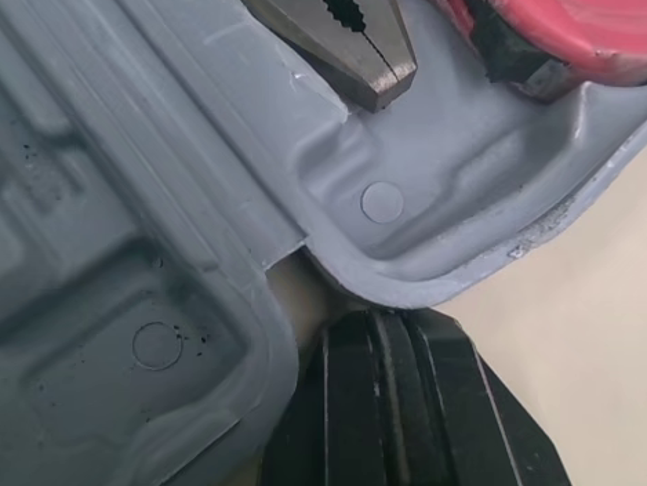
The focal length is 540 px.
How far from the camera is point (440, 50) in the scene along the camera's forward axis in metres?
0.112

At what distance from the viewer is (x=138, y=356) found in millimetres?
87

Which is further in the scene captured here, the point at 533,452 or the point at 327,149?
the point at 327,149

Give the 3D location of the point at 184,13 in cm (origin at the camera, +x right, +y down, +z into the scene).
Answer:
(-2.3, -3.9, 9.4)

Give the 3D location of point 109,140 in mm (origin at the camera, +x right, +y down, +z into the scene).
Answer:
(-33, -16, 87)

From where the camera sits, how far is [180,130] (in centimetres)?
8.7

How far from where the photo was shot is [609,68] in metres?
0.102

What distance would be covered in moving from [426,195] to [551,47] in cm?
3.5

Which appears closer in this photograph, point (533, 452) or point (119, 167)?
point (533, 452)

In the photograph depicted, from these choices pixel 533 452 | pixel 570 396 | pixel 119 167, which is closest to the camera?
pixel 533 452

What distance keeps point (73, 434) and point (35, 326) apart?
18mm

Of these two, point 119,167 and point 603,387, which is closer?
point 119,167

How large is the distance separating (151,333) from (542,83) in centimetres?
8.7

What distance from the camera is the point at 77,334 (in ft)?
0.283

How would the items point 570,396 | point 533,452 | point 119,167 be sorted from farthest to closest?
1. point 570,396
2. point 119,167
3. point 533,452

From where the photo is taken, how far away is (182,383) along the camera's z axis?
0.284 feet

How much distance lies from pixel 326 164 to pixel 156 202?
30 millimetres

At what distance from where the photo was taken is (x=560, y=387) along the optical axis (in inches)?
4.20

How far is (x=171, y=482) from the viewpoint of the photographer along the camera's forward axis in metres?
0.070

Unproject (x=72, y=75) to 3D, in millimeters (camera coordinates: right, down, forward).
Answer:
(-40, -27, 90)

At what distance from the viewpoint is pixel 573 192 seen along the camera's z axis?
9.4 cm

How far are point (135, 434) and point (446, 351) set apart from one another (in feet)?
0.157

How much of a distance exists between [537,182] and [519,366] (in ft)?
0.120
